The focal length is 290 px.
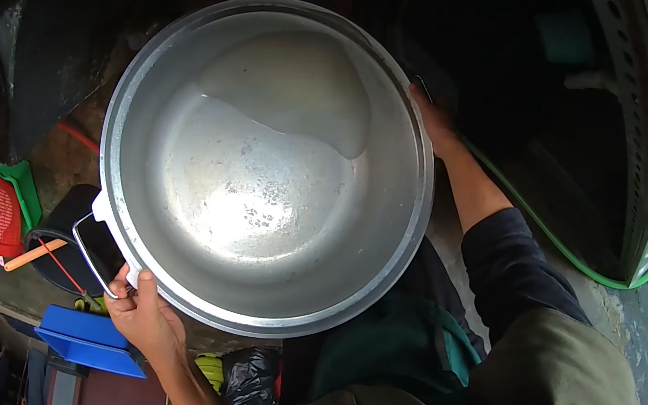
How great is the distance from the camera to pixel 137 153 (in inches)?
14.40

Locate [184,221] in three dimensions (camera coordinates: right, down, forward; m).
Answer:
(-0.234, 0.027, 0.451)

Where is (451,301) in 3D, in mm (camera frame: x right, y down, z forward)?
(214, 158, 428)

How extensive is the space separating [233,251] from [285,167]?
7.16 inches

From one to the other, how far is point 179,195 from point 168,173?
0.145 feet

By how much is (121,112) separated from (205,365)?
1.793m

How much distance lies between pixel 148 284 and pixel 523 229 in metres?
0.421

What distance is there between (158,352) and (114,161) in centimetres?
22.2

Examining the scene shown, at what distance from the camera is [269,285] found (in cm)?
47.1

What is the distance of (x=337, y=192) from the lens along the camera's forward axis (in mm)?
585

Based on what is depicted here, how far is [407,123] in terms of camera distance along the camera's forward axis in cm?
48.0

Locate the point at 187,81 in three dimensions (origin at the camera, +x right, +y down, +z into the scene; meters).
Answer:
(-0.227, -0.213, 0.426)

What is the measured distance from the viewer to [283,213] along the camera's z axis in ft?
1.750

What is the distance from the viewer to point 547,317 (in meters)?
0.152

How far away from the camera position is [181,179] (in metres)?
0.450

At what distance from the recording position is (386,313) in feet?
1.259

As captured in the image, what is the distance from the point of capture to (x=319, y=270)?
523 mm
